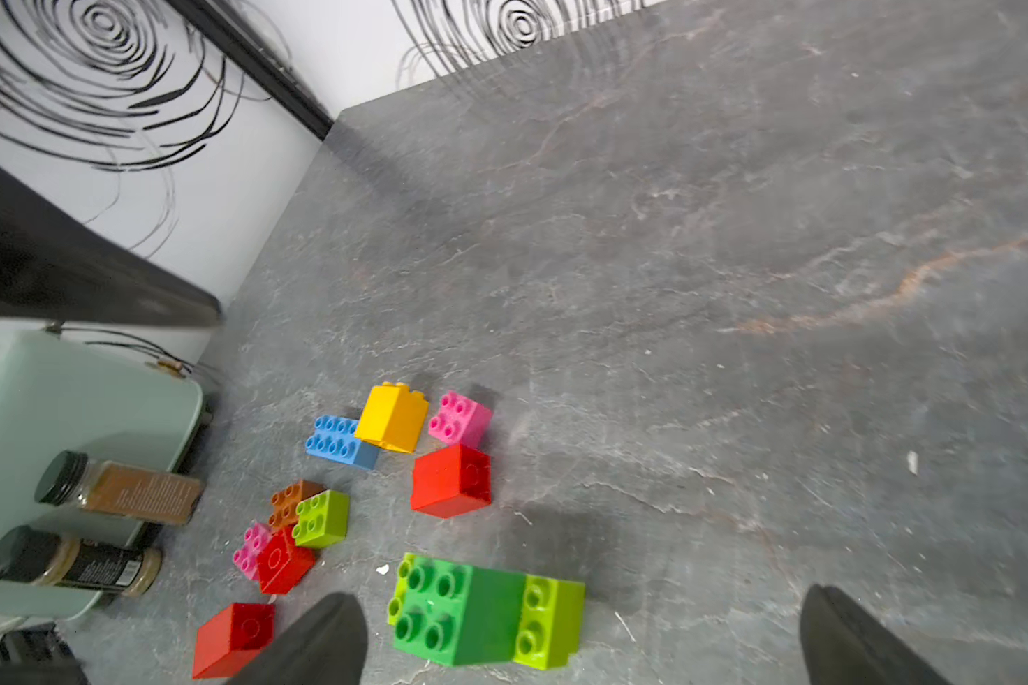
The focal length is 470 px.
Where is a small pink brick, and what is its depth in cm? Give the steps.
Pixel: (458, 424)
Endpoints: (438, 411), (483, 434)
Apparent span = √((483 - 438)² + (434 - 411)²) = 51 px
Actual span ≈ 3.6 cm
Distance = focal length × actual span / apparent span = 470 × 3.6 / 51 = 33.2 cm
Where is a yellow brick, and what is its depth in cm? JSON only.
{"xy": [393, 418], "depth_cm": 34.3}
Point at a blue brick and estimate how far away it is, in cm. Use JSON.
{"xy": [332, 444], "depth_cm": 37.1}
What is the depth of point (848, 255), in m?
0.26
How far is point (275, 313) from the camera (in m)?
0.56
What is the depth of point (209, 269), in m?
0.67
